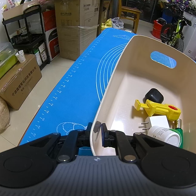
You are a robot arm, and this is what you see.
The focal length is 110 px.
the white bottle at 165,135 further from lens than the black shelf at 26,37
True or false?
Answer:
False
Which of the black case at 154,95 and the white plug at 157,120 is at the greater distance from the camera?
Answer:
The black case is deeper.
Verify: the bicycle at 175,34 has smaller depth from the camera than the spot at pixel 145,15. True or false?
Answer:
True
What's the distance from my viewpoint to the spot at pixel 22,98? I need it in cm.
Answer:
I'd estimate 70.2 centimetres.
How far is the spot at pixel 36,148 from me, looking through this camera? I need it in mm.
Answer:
Maybe 62 millimetres.
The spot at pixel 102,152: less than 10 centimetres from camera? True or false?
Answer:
False
